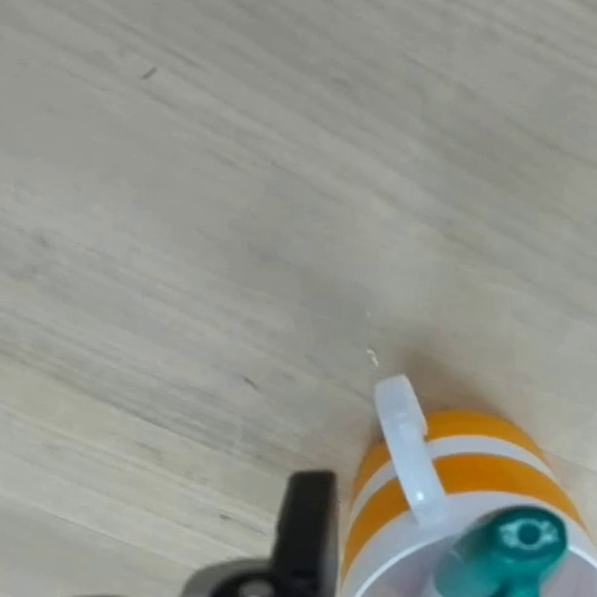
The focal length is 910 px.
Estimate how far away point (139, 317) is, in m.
0.265
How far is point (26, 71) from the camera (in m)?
0.240
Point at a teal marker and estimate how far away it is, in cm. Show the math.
Location: (483, 587)
Opposite edges: (450, 549), (540, 592)
Apparent span = sqrt((540 - 450)^2 + (592 - 549)^2) = 100 px
Actual span ≈ 2.3 cm
Depth = focal length * actual span / apparent span = 910 * 2.3 / 100 = 20.9 cm
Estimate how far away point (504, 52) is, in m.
0.244
